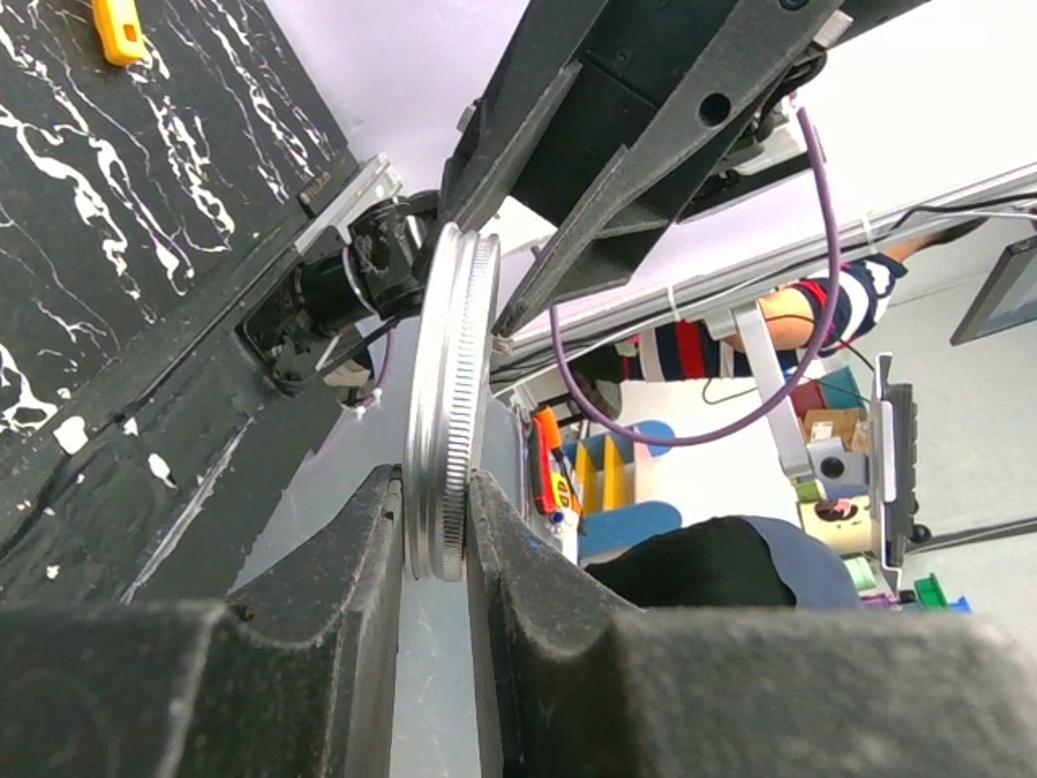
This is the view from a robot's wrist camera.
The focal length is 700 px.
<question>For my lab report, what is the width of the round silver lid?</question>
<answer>About 13 mm</answer>
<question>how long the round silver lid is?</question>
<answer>About 69 mm</answer>
